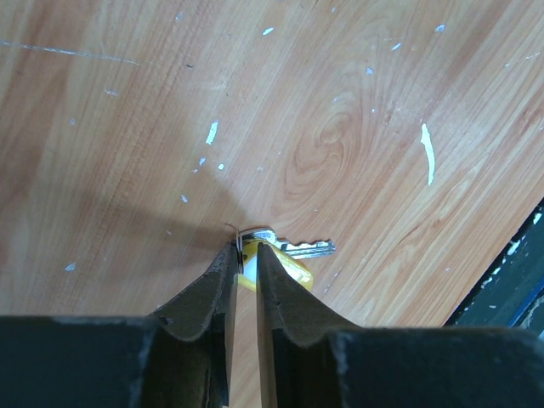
**Question:** What's the depth of the surface at 348,177 in this frame?
**Answer:** About 16.3 cm

**Question:** How much distance separates the camera from the surface at 212,91?
**Answer:** About 12.2 cm

**Question:** What's the camera's distance to the surface at 179,93?
**Answer:** About 11.8 cm

**Question:** Say how far the surface at 348,177 is from the surface at 212,91.
**Answer:** About 7.2 cm

**Question:** Depth estimate for the surface at 195,146, please.
**Answer:** About 12.8 cm

